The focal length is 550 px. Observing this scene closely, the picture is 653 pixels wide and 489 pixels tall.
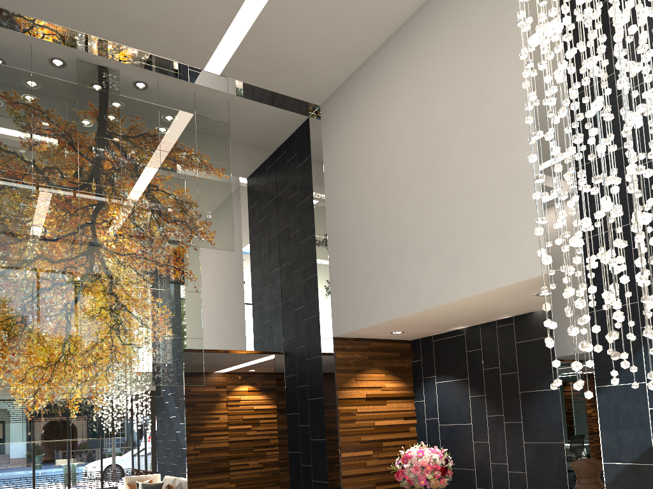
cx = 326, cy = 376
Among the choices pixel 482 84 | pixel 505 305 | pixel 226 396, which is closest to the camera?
pixel 482 84

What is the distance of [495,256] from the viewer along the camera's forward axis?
4.86 metres

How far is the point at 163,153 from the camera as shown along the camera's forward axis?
660 cm

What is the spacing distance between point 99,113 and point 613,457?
20.6ft

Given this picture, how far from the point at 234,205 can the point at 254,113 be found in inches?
50.5

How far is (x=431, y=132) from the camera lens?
5.54 m

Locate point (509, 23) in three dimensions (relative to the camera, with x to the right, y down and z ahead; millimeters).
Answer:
(1575, -3038, 4723)

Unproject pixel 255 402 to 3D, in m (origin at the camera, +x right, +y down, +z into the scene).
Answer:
(-1.43, 0.53, 11.09)

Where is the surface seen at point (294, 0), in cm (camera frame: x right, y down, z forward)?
(-32, -377, 552)

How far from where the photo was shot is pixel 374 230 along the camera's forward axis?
635 centimetres

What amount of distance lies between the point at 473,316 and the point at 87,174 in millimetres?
4572

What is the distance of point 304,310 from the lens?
25.3 ft

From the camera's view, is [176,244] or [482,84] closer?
[482,84]

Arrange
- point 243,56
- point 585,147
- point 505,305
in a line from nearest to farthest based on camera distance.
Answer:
point 585,147, point 505,305, point 243,56

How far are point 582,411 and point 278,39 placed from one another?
505cm

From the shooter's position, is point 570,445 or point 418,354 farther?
point 418,354

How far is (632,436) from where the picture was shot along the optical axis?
3.83 meters

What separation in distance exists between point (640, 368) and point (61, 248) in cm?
558

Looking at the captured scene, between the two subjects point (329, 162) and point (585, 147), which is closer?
point (585, 147)

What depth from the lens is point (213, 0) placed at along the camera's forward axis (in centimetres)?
546

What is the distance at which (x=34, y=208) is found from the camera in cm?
579

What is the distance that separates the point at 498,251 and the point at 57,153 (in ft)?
15.6

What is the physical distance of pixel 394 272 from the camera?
6039 mm
